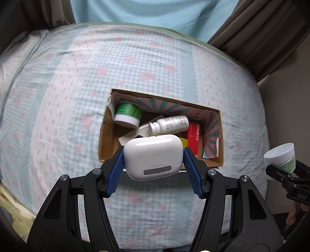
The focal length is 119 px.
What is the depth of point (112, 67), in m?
0.400
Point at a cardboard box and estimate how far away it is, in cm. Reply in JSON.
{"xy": [108, 135], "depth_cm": 28.5}
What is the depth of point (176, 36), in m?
0.532
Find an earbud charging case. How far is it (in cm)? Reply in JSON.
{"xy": [154, 156], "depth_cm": 9.4}
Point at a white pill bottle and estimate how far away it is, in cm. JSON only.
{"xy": [170, 124], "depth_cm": 31.7}
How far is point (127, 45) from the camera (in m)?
0.444
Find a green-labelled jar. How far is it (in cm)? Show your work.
Location: (127, 114)
Edges: (115, 112), (140, 117)
Size in pixels = √((140 - 115)² + (117 - 112)²) = 25 px
Actual size ≈ 6.9 cm
Distance = focal length × actual size / size in pixels = 119 × 6.9 / 25 = 32.8 cm
